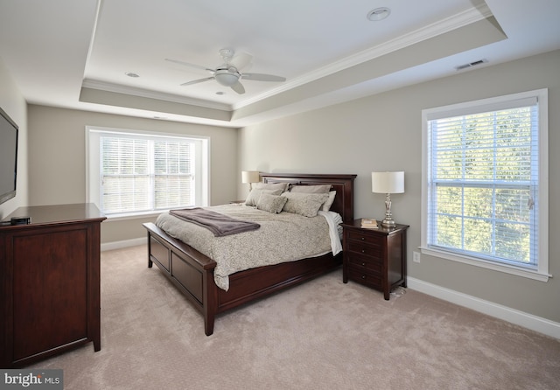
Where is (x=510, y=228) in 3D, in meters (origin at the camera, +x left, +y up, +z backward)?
(-2.16, -0.32, -2.57)

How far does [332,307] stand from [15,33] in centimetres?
350

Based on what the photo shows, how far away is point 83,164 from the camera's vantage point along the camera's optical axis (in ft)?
15.0

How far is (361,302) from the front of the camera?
2.94 metres

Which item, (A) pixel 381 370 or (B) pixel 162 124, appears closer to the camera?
(A) pixel 381 370

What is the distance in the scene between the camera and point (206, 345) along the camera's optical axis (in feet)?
7.21

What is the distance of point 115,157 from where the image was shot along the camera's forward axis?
16.7 feet

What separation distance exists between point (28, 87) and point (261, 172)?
3.59 meters

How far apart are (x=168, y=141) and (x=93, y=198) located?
5.73 ft

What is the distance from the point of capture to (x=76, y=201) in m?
4.57

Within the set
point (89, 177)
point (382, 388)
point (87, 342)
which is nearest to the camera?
point (382, 388)

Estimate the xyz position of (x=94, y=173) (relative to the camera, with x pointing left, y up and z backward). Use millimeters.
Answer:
(3292, 381, -4891)

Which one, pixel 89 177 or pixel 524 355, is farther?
pixel 89 177

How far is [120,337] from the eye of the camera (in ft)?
7.55

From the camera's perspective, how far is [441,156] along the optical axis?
3020mm

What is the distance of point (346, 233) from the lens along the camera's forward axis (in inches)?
135

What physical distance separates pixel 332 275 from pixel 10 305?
10.4 feet

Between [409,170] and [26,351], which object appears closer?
[26,351]

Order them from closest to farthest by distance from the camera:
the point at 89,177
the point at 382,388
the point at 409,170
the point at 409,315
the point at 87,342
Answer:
1. the point at 382,388
2. the point at 87,342
3. the point at 409,315
4. the point at 409,170
5. the point at 89,177

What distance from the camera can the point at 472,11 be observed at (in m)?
2.21

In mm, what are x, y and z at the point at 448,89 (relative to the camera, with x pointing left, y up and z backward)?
(-1784, 1117, -2912)

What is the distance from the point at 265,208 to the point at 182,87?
230cm

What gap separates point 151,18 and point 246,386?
117 inches
